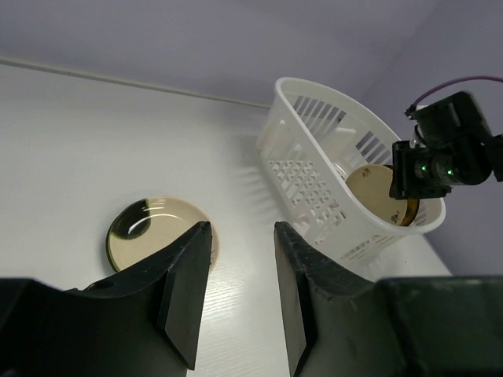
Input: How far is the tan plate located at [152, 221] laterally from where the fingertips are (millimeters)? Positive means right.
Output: -141
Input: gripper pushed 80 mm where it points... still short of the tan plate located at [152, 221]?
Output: yes
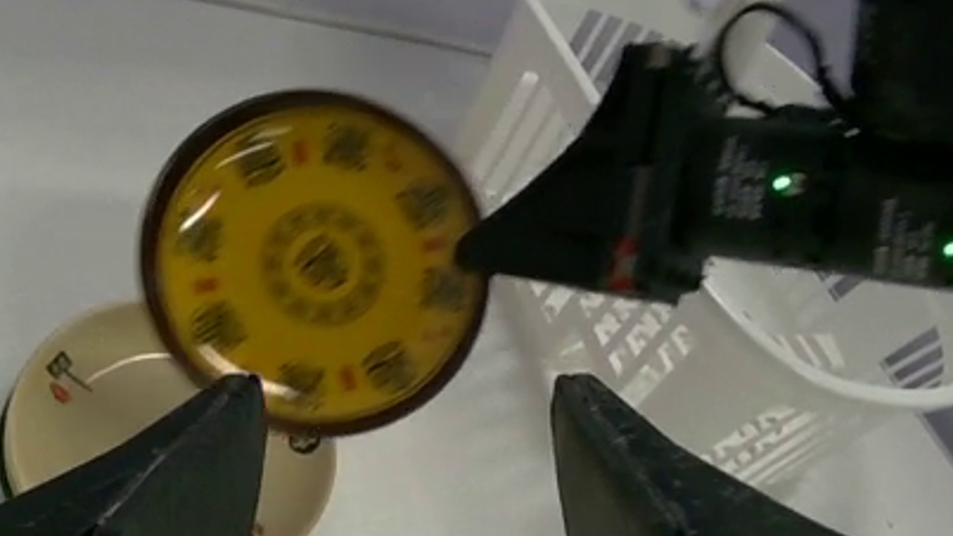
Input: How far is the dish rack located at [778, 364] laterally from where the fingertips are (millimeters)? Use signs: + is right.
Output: 172
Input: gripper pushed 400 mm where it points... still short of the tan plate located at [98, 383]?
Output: no
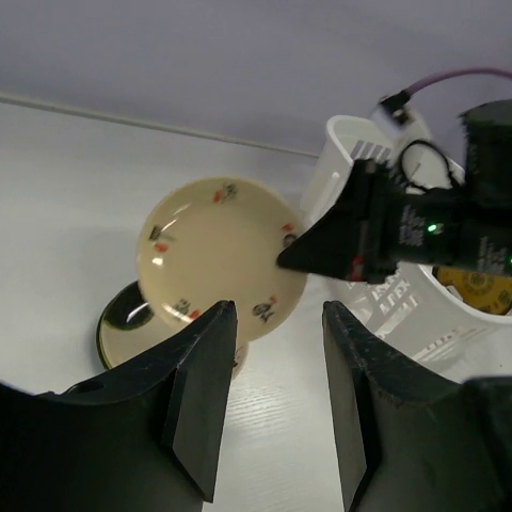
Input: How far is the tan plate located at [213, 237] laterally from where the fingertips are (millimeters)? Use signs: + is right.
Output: -66
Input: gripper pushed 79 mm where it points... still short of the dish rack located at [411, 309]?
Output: yes
